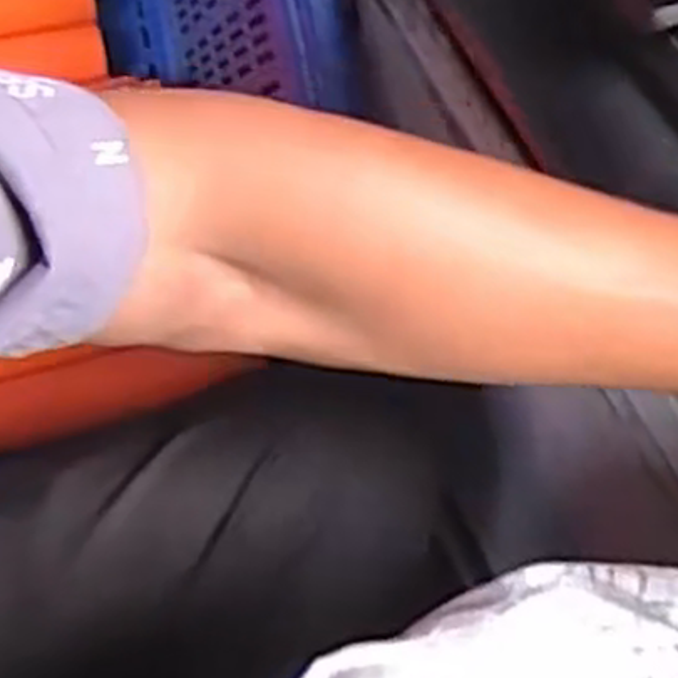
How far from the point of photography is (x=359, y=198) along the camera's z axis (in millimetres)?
378

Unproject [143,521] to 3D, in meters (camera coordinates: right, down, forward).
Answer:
(-0.090, 0.083, 0.585)

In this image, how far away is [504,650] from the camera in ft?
1.338

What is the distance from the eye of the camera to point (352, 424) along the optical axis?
23.72 inches

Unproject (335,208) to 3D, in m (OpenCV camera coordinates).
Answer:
(-0.001, -0.040, 0.376)

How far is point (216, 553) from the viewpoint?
1.923 ft

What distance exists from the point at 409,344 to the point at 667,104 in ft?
1.085

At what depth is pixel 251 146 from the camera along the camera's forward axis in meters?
0.364

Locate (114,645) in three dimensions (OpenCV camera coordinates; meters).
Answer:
(-0.101, 0.135, 0.576)

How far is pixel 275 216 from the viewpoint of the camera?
1.210 feet

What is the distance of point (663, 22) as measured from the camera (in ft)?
2.016

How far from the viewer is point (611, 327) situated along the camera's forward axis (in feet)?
1.338

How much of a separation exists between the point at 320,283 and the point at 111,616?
0.260m

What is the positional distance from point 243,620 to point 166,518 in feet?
0.190

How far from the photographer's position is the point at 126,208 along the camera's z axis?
0.336 meters

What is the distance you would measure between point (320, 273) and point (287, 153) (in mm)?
40
